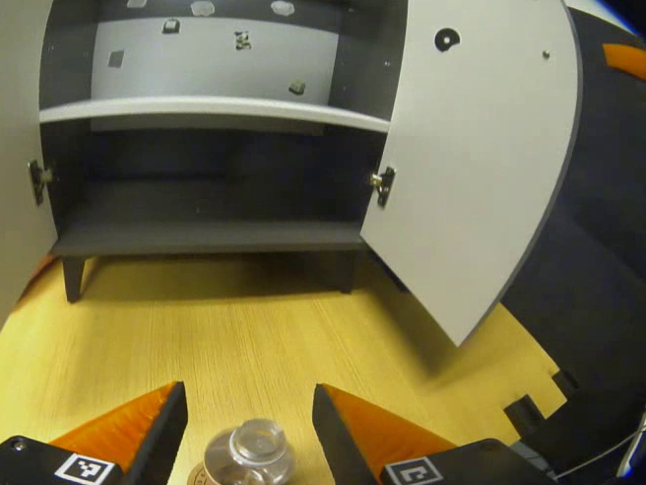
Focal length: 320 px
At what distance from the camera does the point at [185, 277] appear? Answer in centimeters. around 44.9cm
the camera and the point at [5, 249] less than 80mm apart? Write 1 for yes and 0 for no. 0
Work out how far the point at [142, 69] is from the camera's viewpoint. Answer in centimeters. around 42.7cm
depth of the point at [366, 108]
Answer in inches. around 18.2in
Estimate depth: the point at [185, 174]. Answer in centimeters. around 52.9cm
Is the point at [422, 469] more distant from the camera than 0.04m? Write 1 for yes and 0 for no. 1
